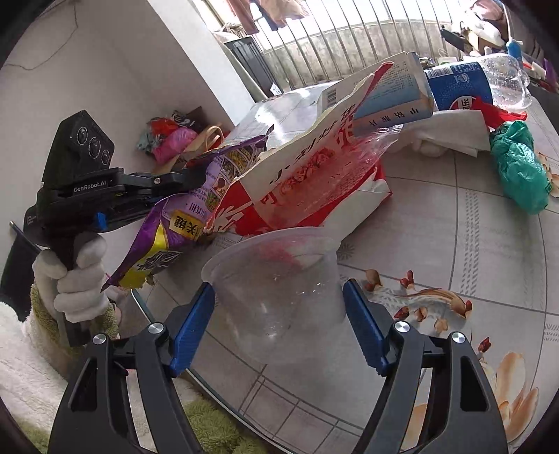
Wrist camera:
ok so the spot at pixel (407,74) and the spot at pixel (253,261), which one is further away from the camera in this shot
The spot at pixel (407,74).
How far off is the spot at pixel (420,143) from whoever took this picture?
0.186 meters.
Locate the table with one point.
(454,244)
